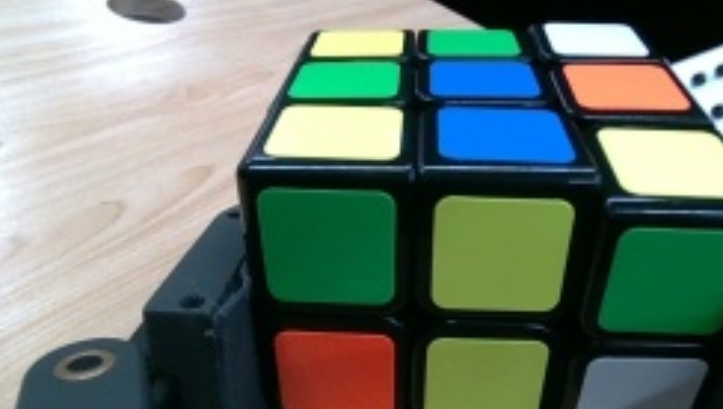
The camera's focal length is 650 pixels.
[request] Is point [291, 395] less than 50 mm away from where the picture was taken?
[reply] nope
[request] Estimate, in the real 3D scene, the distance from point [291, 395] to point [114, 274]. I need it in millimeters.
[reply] 186 mm
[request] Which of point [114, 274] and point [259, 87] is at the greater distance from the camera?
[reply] point [259, 87]
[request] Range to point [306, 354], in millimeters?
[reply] 86 mm
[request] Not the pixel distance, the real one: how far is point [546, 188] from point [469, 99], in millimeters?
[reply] 21 mm
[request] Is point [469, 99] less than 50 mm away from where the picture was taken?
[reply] nope
